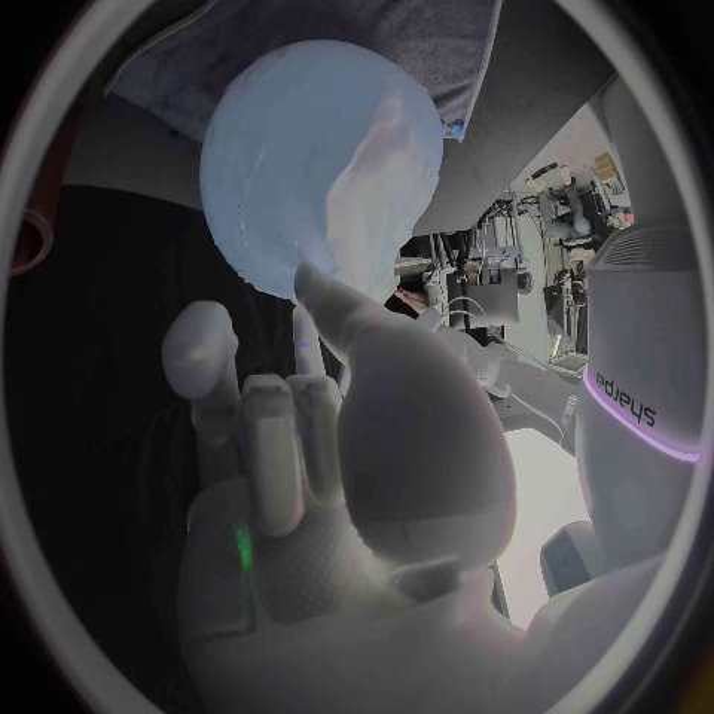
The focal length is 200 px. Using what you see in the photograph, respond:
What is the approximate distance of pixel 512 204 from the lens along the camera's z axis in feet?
3.193

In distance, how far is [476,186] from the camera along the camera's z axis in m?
0.270

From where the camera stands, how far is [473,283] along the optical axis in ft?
4.150

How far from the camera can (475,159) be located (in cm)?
20.3

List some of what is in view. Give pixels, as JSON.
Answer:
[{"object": "white sheet mask", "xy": [375, 165]}, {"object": "towel", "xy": [446, 55]}, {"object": "pale blue balloon", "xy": [275, 165]}]

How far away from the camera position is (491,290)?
3.962 feet

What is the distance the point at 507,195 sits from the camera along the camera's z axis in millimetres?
957
